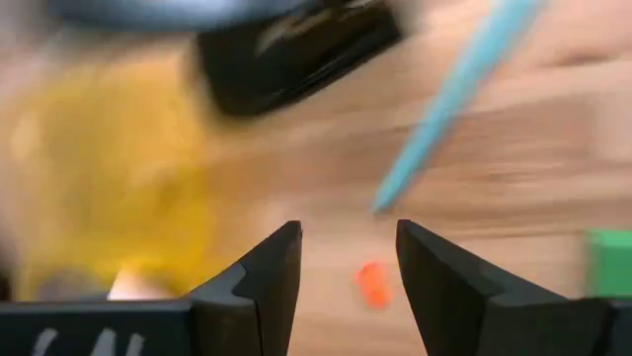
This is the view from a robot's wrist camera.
Input: If the gripper sweeps from the far right of the camera view to the far left, does it pass the green block at column 608, row 281 after or before passing its current position?
Output: Before
Input: Would cropping away the left half of this picture keep the green block at column 608, row 281 in view?
Output: Yes
